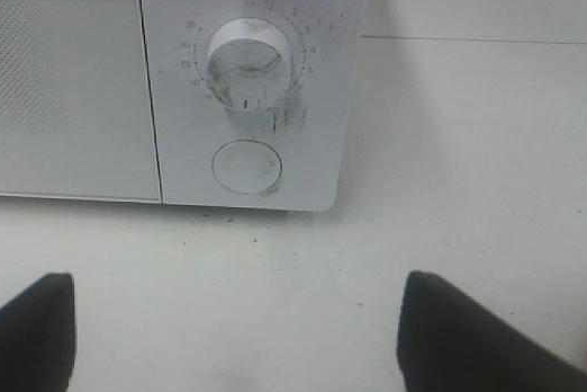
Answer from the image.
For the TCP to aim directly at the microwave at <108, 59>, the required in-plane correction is 6 cm to the left and 3 cm up.
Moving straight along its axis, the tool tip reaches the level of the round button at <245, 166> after 17 cm.
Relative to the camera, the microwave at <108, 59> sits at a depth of 25 cm.
